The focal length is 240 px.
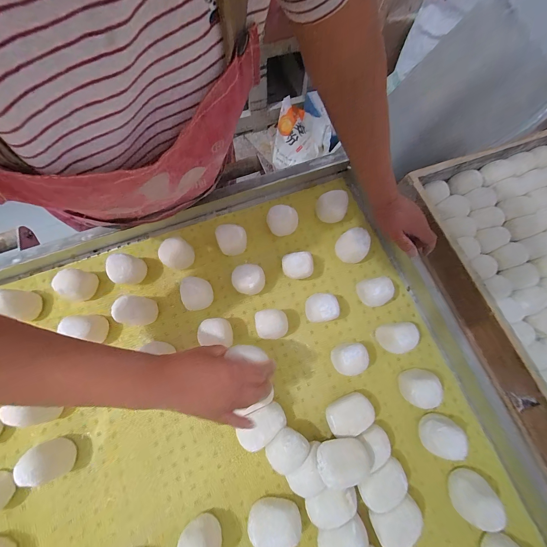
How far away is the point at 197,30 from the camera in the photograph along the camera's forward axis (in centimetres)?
19.3

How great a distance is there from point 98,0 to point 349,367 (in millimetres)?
460

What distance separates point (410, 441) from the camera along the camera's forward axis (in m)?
0.413

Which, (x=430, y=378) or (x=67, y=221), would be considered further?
(x=67, y=221)

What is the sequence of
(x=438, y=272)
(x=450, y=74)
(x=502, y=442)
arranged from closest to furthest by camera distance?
1. (x=502, y=442)
2. (x=438, y=272)
3. (x=450, y=74)

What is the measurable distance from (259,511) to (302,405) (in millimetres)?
154

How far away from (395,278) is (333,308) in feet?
0.572

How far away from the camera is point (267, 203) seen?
540 millimetres

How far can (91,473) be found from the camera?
15.08 inches

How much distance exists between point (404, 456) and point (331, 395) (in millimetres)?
151

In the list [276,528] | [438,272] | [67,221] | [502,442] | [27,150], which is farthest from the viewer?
[438,272]

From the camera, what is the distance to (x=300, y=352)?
1.477 ft

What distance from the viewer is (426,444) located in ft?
1.281

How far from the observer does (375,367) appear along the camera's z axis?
1.434 ft

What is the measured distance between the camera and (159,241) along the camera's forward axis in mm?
488

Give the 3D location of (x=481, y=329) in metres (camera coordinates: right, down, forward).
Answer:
(0.428, 0.116, 0.503)

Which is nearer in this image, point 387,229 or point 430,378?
point 430,378

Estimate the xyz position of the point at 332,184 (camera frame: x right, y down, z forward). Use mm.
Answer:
(127, -192, 524)

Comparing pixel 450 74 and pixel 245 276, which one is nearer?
pixel 245 276

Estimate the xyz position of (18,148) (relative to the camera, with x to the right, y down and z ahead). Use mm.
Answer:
(-184, -91, 176)

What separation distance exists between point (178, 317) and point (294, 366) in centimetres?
23.5

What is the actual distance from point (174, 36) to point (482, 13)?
1175 mm

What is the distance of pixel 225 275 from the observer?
49.0 centimetres
